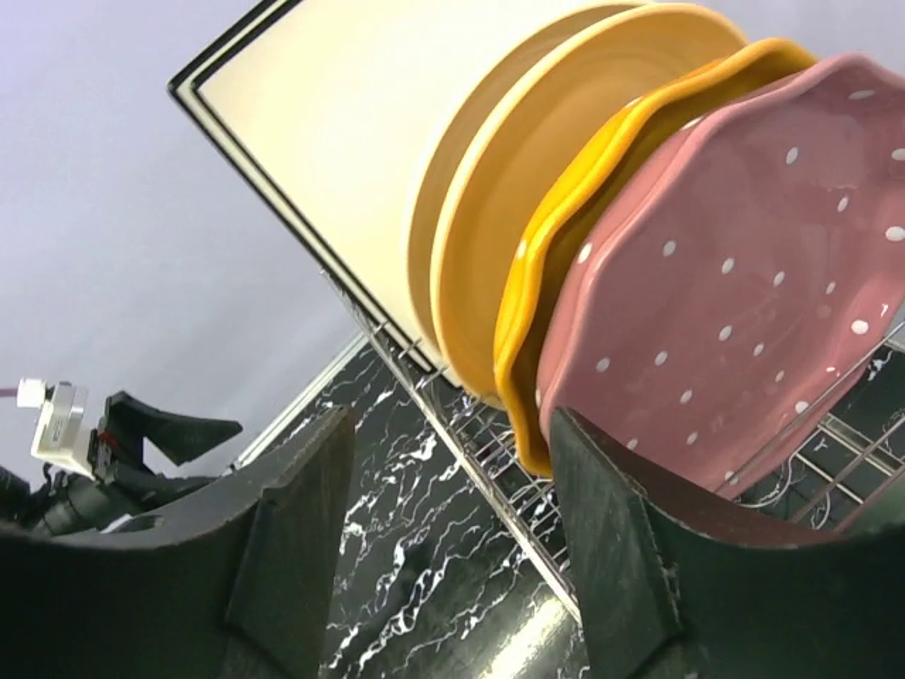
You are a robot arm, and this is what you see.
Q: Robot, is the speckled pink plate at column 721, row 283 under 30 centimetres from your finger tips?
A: yes
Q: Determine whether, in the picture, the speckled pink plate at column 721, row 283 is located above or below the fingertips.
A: above
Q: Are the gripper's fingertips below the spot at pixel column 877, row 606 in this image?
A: no
